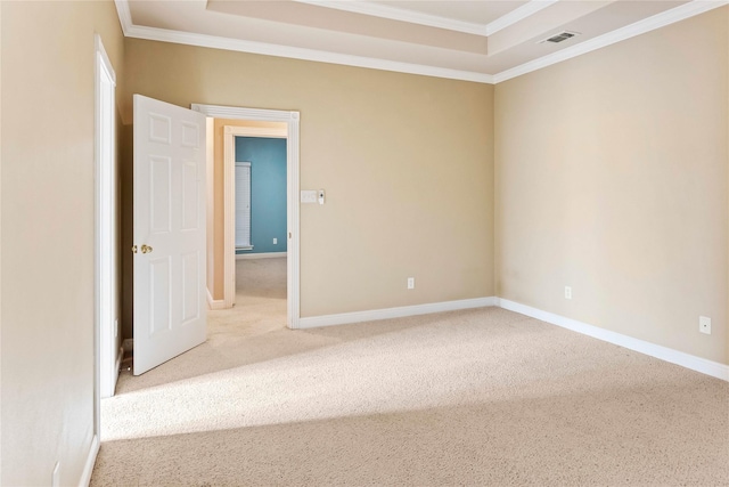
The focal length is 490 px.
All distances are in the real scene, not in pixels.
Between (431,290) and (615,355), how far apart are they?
1.91 meters

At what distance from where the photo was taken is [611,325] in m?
4.20

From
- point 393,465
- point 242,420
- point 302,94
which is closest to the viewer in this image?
point 393,465

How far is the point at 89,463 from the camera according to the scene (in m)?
2.13

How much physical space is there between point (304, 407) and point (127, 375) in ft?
4.60

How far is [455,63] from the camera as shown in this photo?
4871mm

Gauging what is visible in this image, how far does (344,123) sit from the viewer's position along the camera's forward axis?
471cm

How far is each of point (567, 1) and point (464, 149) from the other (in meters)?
1.85

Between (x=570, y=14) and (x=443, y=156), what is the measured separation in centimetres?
185

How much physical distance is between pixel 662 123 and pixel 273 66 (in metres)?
3.22

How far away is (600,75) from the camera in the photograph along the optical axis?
4.18 m

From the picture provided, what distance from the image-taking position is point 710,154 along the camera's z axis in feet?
11.1

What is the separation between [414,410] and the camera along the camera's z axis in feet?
9.30

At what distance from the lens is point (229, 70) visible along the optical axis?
4.24 m

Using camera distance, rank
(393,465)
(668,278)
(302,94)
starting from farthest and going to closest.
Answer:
(302,94) → (668,278) → (393,465)

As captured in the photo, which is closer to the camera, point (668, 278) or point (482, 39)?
point (668, 278)

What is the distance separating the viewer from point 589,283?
173 inches

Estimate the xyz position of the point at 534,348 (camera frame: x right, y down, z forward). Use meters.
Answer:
(1.40, 0.86, 4.02)

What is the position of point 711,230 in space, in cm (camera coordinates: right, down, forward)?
(242, -9, 341)

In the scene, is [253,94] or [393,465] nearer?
[393,465]

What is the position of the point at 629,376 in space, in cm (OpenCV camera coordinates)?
(182, 92, 337)

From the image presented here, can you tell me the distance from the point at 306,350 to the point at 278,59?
2.58m

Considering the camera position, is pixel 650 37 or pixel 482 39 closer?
pixel 650 37
